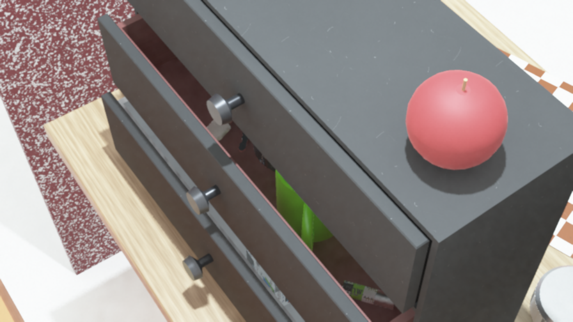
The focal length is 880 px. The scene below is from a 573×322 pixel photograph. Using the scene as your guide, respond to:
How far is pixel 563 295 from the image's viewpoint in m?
0.912

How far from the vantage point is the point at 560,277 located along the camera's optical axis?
924 millimetres

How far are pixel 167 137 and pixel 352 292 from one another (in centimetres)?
25.0

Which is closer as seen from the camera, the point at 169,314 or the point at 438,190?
the point at 438,190

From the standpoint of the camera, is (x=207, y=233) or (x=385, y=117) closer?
(x=385, y=117)

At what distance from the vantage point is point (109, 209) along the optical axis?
3.356ft

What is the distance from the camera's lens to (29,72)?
4.243ft

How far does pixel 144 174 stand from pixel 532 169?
49.3 centimetres

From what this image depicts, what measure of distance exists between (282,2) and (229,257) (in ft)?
0.857

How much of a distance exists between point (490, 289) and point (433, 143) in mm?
220

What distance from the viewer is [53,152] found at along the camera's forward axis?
1.444 metres

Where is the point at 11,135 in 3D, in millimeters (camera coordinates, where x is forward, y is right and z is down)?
(1944, -611, -57)

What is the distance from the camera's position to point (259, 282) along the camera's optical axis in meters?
0.841

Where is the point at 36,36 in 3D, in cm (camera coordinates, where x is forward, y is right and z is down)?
(125.3, -35.7, -17.9)

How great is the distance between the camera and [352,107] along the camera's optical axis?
673 millimetres

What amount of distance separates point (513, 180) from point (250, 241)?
0.285 meters

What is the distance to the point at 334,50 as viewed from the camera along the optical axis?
2.325ft

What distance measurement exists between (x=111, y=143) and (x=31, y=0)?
270 millimetres

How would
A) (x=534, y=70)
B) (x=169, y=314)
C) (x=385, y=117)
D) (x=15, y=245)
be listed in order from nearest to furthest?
(x=385, y=117) → (x=169, y=314) → (x=534, y=70) → (x=15, y=245)

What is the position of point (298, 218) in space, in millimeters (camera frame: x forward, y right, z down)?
(825, 11, 54)

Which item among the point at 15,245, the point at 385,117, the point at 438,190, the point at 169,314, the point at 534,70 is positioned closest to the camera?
the point at 438,190

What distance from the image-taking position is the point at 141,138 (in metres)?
0.945
